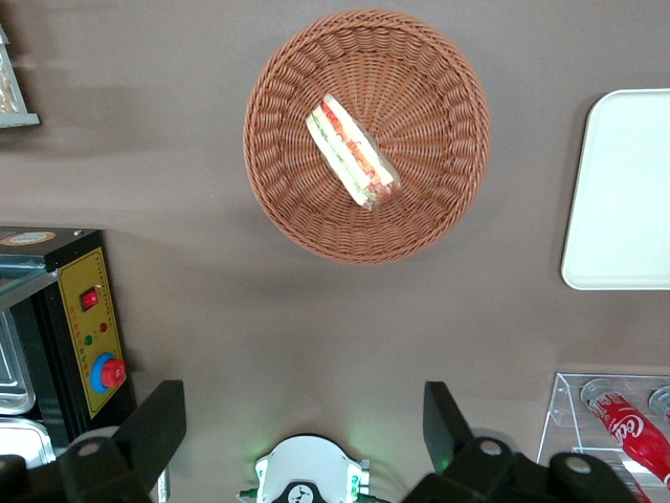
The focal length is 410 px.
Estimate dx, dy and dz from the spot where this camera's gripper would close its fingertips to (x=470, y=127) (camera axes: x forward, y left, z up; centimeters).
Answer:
(31.7, -17.0, 20.6)

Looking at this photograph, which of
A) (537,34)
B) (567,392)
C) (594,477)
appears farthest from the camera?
(567,392)

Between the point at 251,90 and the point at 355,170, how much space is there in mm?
194

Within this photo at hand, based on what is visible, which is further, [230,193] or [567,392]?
[567,392]

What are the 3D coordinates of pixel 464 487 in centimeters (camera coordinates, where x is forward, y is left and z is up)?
(8.4, -2.6, -4.8)

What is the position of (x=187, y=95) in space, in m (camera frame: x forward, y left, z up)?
(0.527, 0.195, 0.210)

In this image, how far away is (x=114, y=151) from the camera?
55.6 cm

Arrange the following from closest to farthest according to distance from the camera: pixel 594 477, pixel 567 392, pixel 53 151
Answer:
1. pixel 594 477
2. pixel 53 151
3. pixel 567 392

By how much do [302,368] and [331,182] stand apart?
1.010 ft

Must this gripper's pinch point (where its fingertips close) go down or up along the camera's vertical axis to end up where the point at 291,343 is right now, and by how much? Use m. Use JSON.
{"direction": "down", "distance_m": 0.085}

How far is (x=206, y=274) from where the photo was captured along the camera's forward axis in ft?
2.011

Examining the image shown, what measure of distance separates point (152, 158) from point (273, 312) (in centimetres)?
28.1

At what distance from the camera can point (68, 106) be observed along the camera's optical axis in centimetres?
53.9

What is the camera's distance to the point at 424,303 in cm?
61.0

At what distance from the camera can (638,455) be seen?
1.701 ft

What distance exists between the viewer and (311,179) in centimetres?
54.3

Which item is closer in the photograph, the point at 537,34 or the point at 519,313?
the point at 537,34

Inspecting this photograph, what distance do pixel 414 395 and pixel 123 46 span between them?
2.145 feet

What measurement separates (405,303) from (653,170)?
1.214 ft

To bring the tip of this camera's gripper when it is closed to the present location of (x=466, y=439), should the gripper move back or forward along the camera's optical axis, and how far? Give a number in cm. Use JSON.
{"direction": "back", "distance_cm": 5.2}

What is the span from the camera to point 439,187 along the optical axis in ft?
1.748

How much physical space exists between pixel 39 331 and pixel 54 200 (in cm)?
19.7

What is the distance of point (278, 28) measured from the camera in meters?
0.495

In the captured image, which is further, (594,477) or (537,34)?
(537,34)

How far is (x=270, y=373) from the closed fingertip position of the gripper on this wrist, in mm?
533

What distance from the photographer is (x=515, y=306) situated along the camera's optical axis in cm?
60.4

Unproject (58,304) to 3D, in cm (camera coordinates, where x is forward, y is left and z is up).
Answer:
(50.8, 35.2, -6.0)
